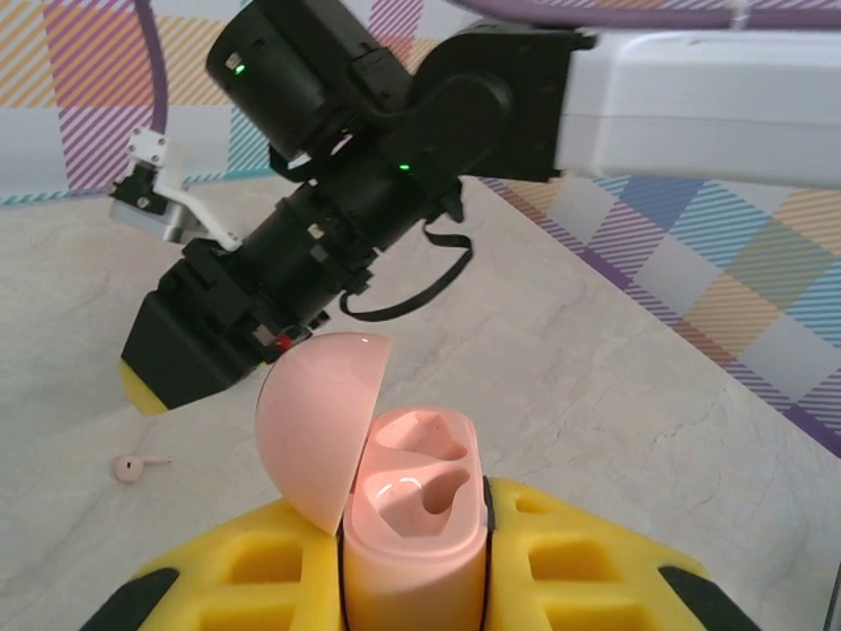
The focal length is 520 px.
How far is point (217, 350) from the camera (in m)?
0.252
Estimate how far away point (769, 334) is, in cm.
67.0
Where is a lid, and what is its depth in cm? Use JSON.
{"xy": [322, 421], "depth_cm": 6.7}
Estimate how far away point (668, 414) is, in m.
0.550
